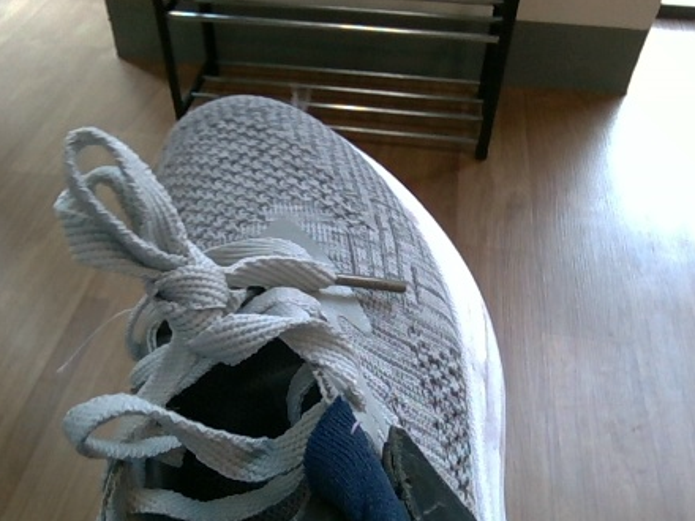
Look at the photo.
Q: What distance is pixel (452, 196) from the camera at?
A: 936 millimetres
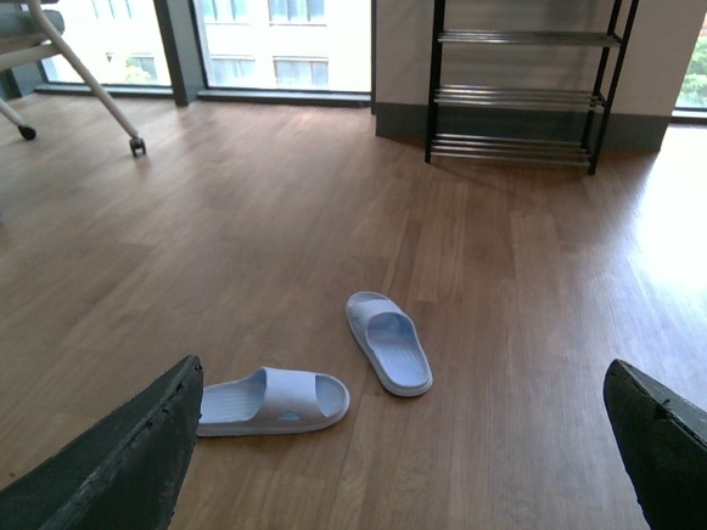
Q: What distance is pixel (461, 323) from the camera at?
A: 867 millimetres
